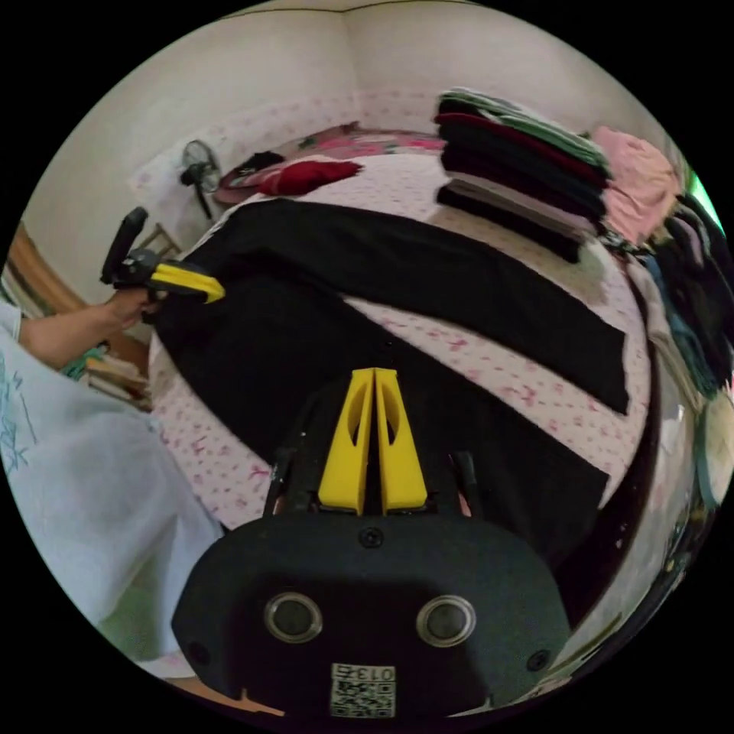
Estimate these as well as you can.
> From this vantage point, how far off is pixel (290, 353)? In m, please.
0.263
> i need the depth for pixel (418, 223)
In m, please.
0.348
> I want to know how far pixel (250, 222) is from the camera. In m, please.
0.424
